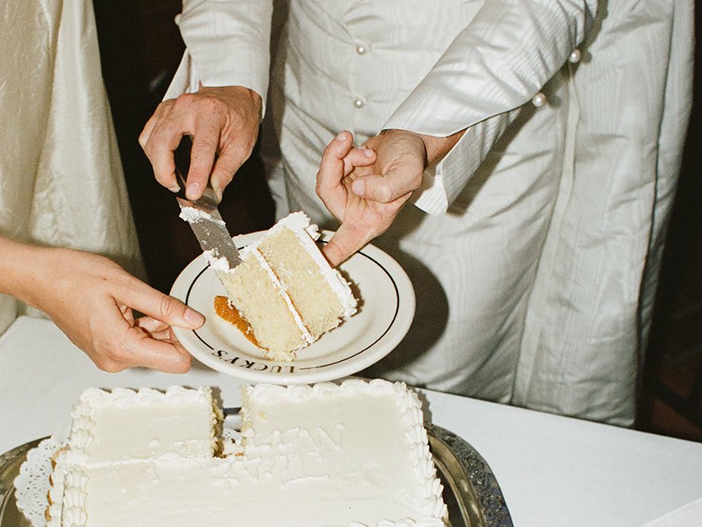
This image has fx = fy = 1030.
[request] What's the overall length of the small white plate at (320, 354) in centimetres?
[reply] 22.8
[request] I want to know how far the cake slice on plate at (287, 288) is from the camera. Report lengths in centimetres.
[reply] 101.9
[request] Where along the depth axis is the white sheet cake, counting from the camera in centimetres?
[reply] 91.1
